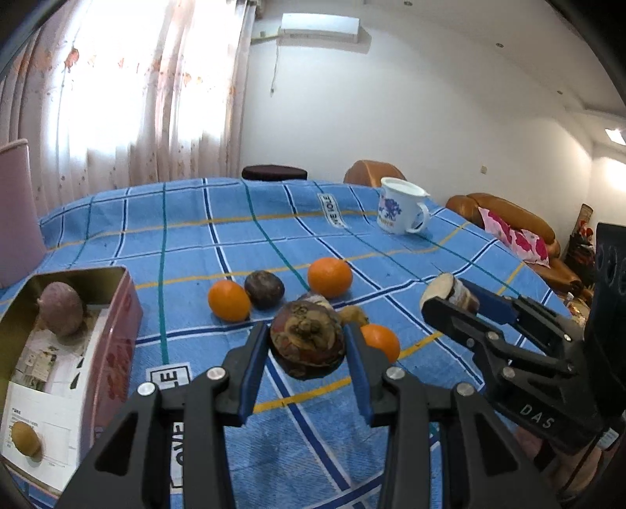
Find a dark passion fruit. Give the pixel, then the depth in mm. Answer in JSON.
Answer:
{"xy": [264, 289], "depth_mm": 217}

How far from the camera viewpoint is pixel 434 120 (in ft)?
6.43

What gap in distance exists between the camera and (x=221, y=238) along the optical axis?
33.6 centimetres

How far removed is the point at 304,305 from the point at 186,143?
71.29 inches

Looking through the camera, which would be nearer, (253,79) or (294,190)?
(294,190)

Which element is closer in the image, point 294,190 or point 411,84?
point 294,190

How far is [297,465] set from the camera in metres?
0.10

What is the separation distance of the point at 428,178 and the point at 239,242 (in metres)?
2.62

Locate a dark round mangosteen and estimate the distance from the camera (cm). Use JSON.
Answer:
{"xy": [308, 342], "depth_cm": 10.5}

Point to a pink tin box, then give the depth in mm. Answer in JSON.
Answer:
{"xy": [113, 313], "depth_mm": 127}

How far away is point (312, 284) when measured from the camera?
0.24 m

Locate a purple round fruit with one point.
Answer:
[62,309]

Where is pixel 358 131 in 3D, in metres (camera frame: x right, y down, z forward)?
(0.545, -1.416, 2.152)

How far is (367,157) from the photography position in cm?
227.5

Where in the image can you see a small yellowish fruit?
(25,439)

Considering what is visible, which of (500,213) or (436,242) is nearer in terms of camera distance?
(436,242)

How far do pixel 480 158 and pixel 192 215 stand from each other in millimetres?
3077

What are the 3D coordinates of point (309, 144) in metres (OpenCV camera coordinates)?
(0.034, -1.291, 2.274)

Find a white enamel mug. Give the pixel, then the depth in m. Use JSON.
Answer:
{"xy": [401, 212], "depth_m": 0.426}

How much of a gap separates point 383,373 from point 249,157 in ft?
8.79

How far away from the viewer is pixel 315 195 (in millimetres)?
457

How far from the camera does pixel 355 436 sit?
0.402ft

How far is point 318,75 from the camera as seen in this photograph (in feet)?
6.16
